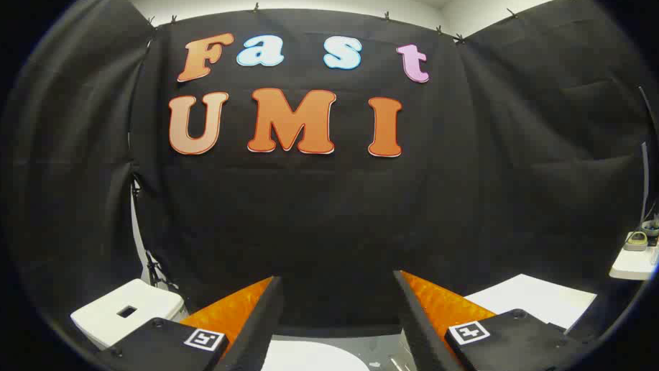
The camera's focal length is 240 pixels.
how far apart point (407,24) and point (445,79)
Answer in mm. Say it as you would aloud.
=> four hundred ninety-two millimetres
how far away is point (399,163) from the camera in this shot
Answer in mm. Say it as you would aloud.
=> one thousand seventy-eight millimetres
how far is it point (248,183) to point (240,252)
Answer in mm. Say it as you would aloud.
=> three hundred ninety-nine millimetres
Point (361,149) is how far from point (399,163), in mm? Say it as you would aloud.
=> two hundred one millimetres
